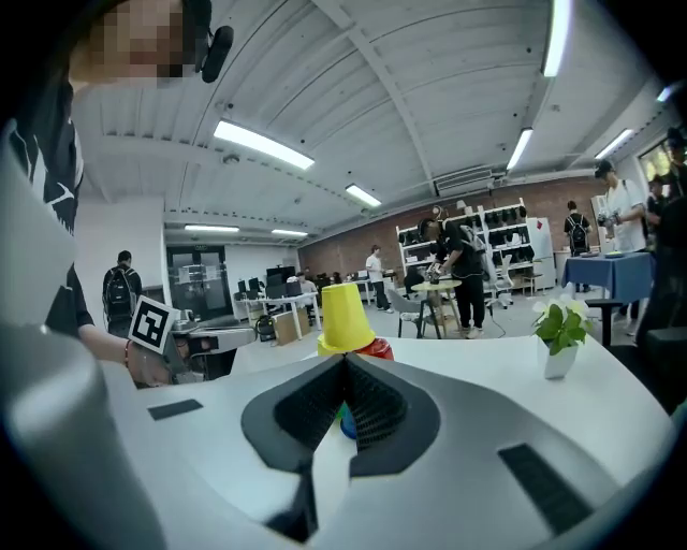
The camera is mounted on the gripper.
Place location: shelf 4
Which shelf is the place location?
The place location is shelf 4.

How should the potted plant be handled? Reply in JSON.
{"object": "potted plant", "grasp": "hold the white pot by its sides", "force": "gentle", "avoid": "squeezing the leaves or tipping the pot"}

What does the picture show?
A gripper's jaws point at colorful cups on a white table, with a potted plant nearby and several people in a large workshop-like room behind.

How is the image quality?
The view has strong fisheye distortion with dark corners, but the room is well lit and mostly clear.

Which object has the greater depth, the top yellow cup at (346, 317) or point (461, 343)?
point (461, 343)

